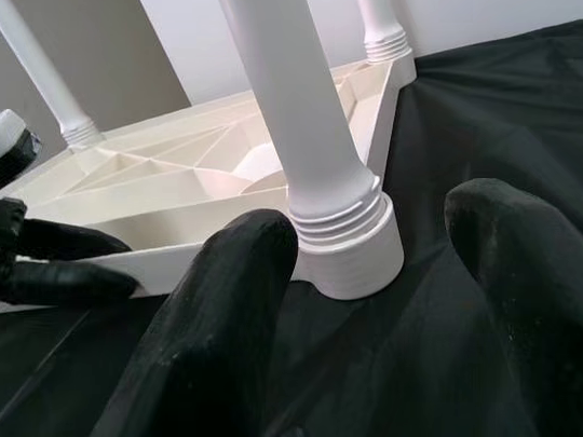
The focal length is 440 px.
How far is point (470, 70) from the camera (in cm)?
50.6
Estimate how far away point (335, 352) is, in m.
0.185
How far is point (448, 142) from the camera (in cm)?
35.4
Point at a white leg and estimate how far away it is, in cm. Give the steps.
Location: (79, 130)
Edges: (24, 68), (45, 54)
Size in the image = √((45 - 24)² + (68 - 54)²) = 25 px
True size ≈ 3.4 cm
Distance from the camera = focal length × true size / size in the image = 440 × 3.4 / 25 = 59.8 cm
